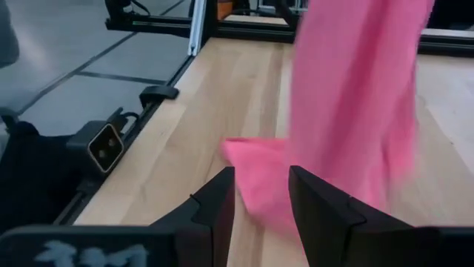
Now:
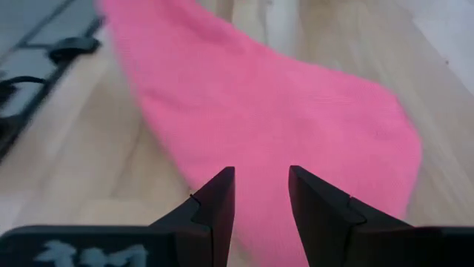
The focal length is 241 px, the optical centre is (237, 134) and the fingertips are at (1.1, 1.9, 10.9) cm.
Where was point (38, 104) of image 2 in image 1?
[136, 133]
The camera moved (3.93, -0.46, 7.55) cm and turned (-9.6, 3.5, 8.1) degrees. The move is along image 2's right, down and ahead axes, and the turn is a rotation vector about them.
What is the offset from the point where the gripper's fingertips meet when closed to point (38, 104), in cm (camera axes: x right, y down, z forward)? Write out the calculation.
Same point in image 1: (136, 133)
Lens distortion: small
With the camera's turn undone = (136, 133) rotated by (9.6, -3.5, -8.1) degrees = (115, 108)
Shift in x = 115 - 38 = 77 px
Pixels from centre = 115 - 237 = -122 px
Depth = (focal length * move right - pixels from centre * move ahead) / shift = (241 * 3.93 - (-122) * 7.55) / 77 = (947.13 - (-921.1)) / 77 = 1868.23 / 77 = 24.3 cm
Right of the camera ≈ -20.3 cm
Down from the camera ≈ -3.0 cm
Offset = (right, down, depth) - fingertips = (-20.3, -3.0, 24.3) - (1.1, 1.9, 10.9) = (-21.4, -4.9, 13.4) cm
If I closed now, would that point be between the fingertips? no
